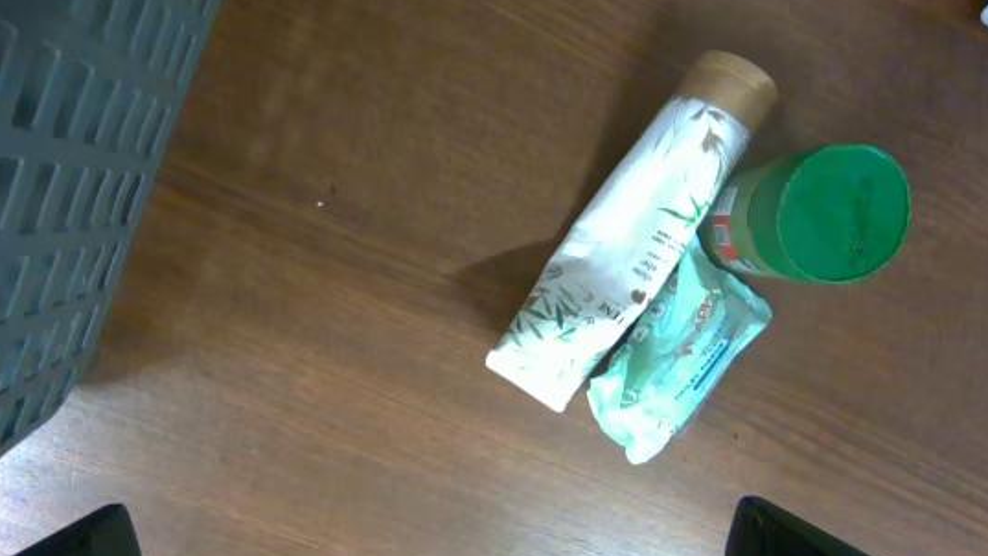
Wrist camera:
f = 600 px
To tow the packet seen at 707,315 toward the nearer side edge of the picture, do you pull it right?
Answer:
yes
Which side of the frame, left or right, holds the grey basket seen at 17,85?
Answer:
left
